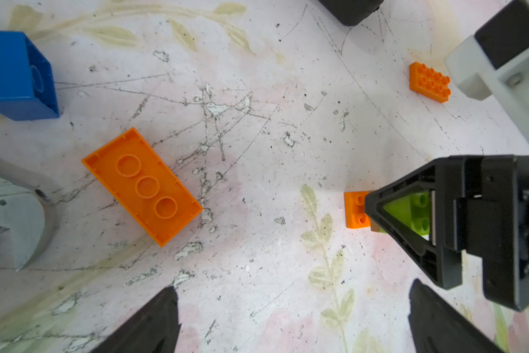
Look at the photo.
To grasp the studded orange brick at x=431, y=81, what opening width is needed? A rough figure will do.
Close to 3 cm.
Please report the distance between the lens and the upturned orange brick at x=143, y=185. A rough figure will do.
It's about 15 cm away.
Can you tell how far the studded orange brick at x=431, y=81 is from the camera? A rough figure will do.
The studded orange brick at x=431, y=81 sits about 30 cm away.
